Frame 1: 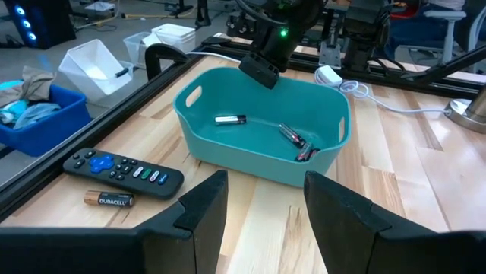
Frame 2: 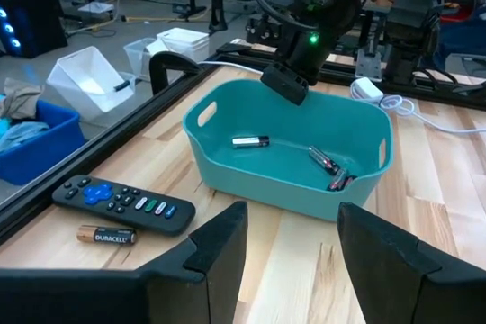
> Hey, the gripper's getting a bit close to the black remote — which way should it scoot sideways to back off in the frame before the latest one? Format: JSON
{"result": "right"}
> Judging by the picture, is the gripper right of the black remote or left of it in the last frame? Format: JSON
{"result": "right"}
